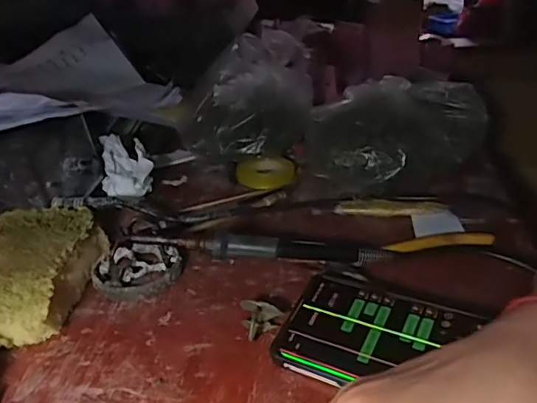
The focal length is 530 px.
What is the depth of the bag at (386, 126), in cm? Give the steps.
Edge pixels: (306, 132), (486, 131)
Actual span ≈ 18.0 cm
Span in pixels = √((486 − 306)² + (132 − 131)²) = 180 px
Distance = focal length × actual span ÷ span in pixels = 530 × 18.0 ÷ 180 = 53.0 cm
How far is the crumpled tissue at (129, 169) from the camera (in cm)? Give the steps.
Edge pixels: (117, 135), (117, 196)
Actual span ≈ 6.4 cm
Span in pixels = 196 − 135 = 61 px
Distance = focal length × actual span ÷ span in pixels = 530 × 6.4 ÷ 61 = 55.6 cm
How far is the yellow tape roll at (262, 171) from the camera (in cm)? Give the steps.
Edge pixels: (235, 173), (295, 173)
Actual span ≈ 6.5 cm
Span in pixels = 295 − 235 = 60 px
Distance = focal length × actual span ÷ span in pixels = 530 × 6.5 ÷ 60 = 57.4 cm
